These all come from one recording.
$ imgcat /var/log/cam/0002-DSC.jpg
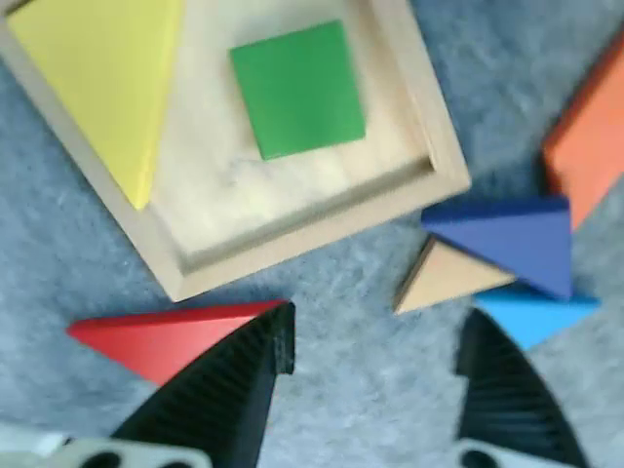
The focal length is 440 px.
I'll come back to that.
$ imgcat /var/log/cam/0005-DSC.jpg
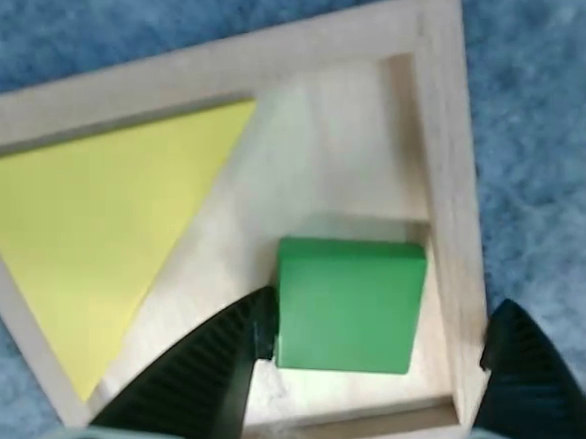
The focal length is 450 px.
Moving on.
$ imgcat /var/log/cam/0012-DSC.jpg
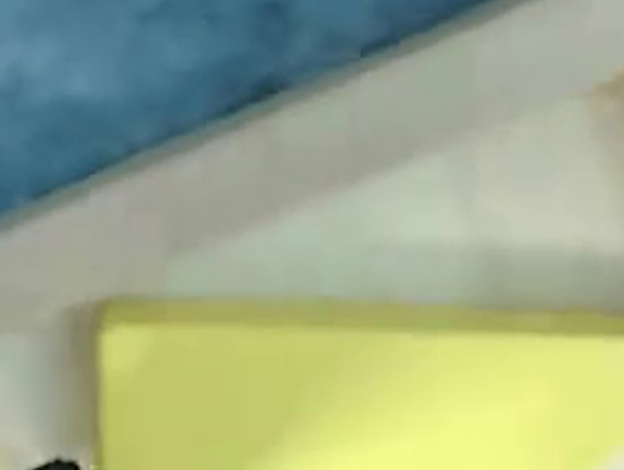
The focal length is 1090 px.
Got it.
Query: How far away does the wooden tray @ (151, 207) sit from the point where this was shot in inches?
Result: 4.3 in.
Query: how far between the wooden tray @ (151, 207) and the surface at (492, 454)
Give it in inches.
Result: 1.9 in.
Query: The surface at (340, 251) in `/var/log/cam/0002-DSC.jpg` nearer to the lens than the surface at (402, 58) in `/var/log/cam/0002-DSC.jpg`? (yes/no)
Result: No.
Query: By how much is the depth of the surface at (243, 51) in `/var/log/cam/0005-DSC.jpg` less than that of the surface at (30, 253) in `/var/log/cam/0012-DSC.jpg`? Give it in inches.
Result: 0.9 in.
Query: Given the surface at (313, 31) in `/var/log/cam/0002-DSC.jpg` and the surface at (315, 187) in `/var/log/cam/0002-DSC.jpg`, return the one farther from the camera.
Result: The surface at (315, 187) in `/var/log/cam/0002-DSC.jpg`.
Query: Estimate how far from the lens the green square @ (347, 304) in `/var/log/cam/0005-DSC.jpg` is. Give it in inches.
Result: 4.4 in.
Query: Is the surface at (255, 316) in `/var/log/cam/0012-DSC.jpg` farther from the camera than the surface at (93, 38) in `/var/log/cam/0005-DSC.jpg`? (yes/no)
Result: Yes.
